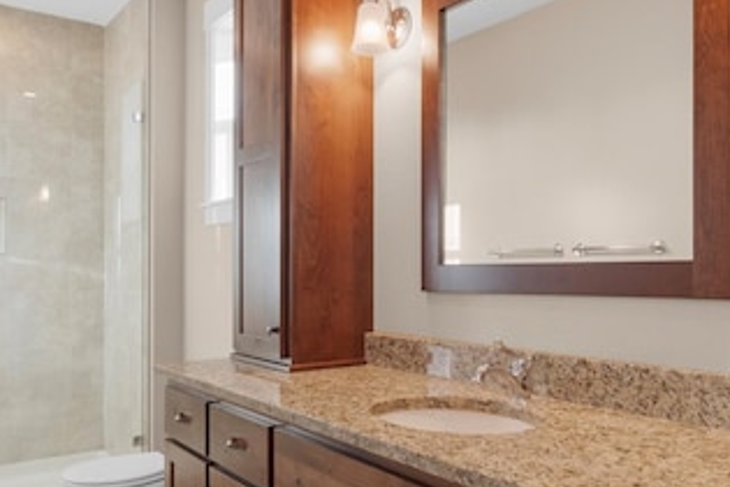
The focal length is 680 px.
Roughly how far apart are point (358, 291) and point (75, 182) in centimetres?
273

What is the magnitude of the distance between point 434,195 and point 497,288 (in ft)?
1.18

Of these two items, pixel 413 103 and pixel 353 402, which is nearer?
pixel 353 402

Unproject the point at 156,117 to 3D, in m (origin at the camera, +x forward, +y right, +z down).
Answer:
(3.61, -1.07, -0.65)

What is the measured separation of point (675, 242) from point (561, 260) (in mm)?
299

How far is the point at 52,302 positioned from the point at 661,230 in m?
3.75

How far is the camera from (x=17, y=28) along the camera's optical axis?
4.09 m

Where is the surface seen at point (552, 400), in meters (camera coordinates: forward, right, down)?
(1.54, 0.44, 0.36)

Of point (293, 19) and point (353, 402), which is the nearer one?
point (353, 402)

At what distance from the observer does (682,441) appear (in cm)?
113

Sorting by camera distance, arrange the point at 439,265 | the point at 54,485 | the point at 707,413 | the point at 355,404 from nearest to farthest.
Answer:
the point at 707,413, the point at 355,404, the point at 439,265, the point at 54,485

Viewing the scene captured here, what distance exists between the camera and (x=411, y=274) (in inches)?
82.2

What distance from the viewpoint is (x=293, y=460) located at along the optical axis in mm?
1500

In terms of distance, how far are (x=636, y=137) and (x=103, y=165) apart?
3634mm

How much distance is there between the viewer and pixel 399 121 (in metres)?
2.14

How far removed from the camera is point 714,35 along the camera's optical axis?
128 cm

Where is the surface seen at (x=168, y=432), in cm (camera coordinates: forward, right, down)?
(219, -62, 61)

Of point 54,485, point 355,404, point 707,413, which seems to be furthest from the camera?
point 54,485

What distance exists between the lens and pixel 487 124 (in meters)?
1.83

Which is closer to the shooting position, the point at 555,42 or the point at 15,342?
the point at 555,42

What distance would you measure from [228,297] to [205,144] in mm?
809

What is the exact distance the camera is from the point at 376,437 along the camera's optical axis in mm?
1237

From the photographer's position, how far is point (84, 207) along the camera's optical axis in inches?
169
